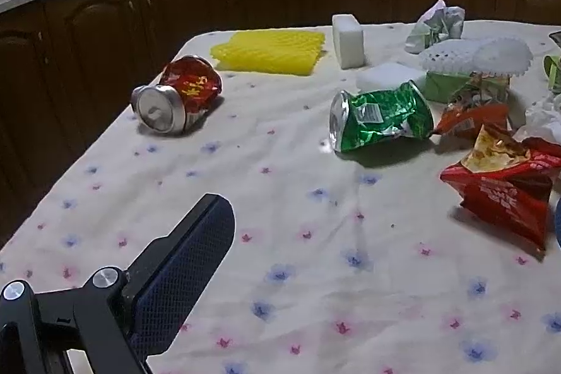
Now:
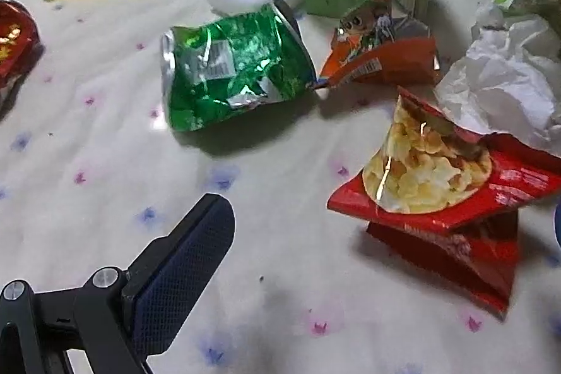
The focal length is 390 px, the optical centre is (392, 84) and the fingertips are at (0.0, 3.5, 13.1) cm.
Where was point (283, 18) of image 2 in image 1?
[416, 89]
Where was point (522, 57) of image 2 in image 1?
[557, 111]
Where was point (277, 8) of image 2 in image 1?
[413, 83]
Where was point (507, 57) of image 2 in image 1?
[547, 110]
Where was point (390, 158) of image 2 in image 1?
[477, 151]
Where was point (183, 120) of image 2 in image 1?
[350, 141]
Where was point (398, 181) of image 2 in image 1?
[480, 160]
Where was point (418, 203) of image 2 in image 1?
[490, 169]
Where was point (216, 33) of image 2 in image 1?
[370, 99]
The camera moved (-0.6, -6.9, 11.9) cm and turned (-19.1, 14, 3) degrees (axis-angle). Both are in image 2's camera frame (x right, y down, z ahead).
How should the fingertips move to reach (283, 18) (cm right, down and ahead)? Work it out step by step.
Match in image 1: (416, 89)
Lens distortion: small
With the camera's turn undone = (416, 89) rotated by (19.1, -14, -3) degrees = (314, -46)
Shift in y = -46 - 18 = -64 px
Pixels from centre = -46 - 84 = -130 px
Depth = (focal length × move down - pixels from centre × move ahead) / shift = (390 × (-6.9) - (-130) × 11.9) / (-64) = (-2691 - (-1547)) / (-64) = -1144 / (-64) = 17.9 cm
Right of the camera ≈ -5.1 cm
Down from the camera ≈ -3.1 cm
From the fingertips = (right, down, depth) - fingertips = (-5.1, -3.1, 17.9) - (0.0, 3.5, 13.1) = (-5.1, -6.6, 4.8) cm
Between the fingers? no
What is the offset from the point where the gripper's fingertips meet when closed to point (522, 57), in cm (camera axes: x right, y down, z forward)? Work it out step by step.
Match in image 1: (557, 111)
Lens distortion: small
With the camera's turn undone = (557, 111) rotated by (19.1, -14, -3) degrees = (454, -25)
Shift in y = -25 - 57 = -82 px
Pixels from centre = -25 - 84 = -109 px
Depth = (focal length × move down - pixels from centre × move ahead) / shift = (390 × (-6.9) - (-109) × 11.9) / (-82) = (-2691 - (-1297.1)) / (-82) = -1393.9 / (-82) = 17.0 cm
Right of the camera ≈ 5.9 cm
Down from the camera ≈ -1.2 cm
From the fingertips = (right, down, depth) - fingertips = (5.9, -1.2, 17.0) - (0.0, 3.5, 13.1) = (5.9, -4.7, 3.9) cm
Between the fingers? no
